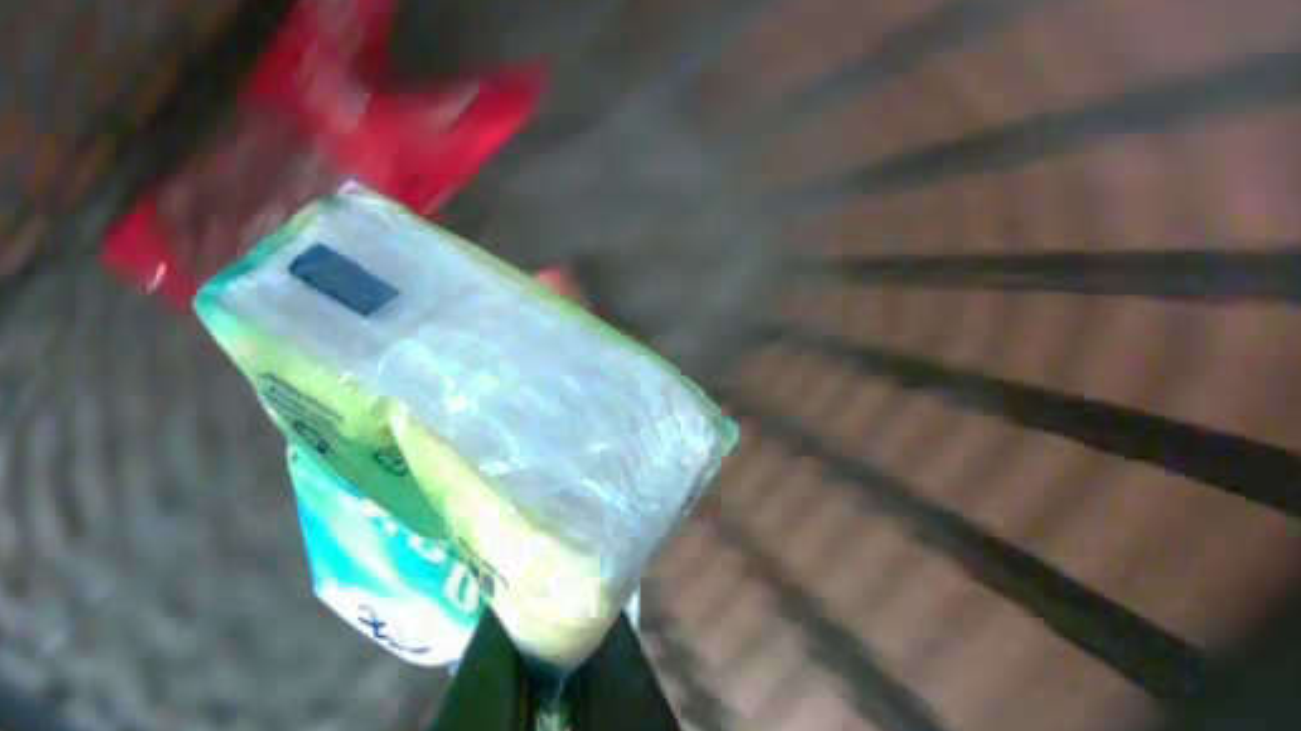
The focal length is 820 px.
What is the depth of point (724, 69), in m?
0.271
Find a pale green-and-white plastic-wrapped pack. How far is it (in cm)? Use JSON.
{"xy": [472, 437], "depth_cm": 7.9}
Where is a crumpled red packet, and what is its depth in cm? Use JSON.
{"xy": [318, 107], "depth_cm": 26.1}
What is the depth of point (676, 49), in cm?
28.3
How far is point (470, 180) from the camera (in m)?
0.325
